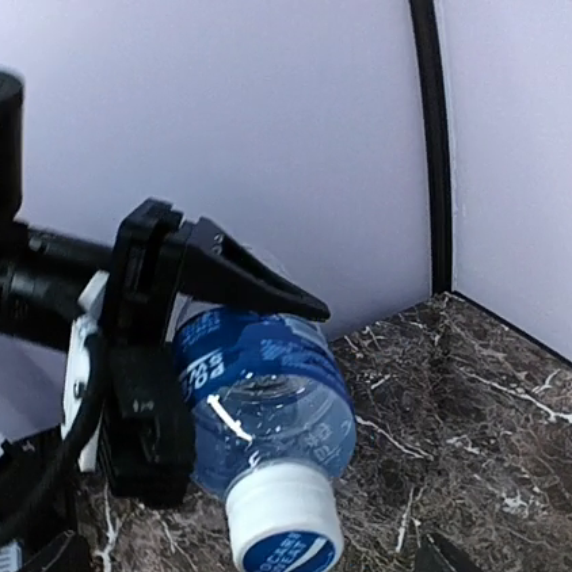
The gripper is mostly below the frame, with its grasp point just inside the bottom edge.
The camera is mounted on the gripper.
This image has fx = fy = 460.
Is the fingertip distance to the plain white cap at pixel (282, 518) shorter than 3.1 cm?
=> yes
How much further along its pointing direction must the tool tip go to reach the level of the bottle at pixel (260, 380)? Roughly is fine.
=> That'd be 6 cm.
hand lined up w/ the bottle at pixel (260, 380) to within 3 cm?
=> yes
